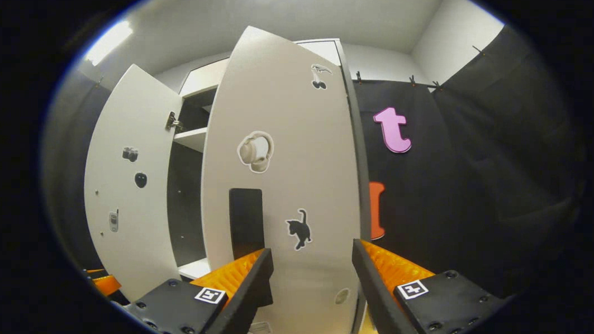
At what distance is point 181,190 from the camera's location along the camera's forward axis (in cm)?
46.8

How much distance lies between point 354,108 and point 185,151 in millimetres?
509

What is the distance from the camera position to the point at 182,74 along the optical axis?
135.1cm

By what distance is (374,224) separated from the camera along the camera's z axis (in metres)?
0.714

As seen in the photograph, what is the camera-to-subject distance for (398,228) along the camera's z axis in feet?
2.269

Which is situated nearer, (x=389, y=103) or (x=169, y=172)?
(x=169, y=172)

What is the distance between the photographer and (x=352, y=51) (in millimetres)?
1351

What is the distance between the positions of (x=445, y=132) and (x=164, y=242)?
4.347 ft

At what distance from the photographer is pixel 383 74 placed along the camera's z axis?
4.103 feet

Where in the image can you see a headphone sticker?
(255, 150)

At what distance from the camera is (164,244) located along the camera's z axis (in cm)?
34.6

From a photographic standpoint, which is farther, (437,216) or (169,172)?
(437,216)

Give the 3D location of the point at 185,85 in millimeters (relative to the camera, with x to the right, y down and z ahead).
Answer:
(-374, -307, 453)

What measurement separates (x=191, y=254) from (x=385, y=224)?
80.1 centimetres

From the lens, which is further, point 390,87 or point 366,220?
point 390,87

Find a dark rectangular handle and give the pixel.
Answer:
(246, 221)

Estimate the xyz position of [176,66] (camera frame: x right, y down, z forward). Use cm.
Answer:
(-140.1, -130.1, 137.7)

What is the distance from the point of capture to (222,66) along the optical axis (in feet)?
1.463

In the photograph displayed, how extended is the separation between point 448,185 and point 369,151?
497mm

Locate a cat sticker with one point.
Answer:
[299, 228]
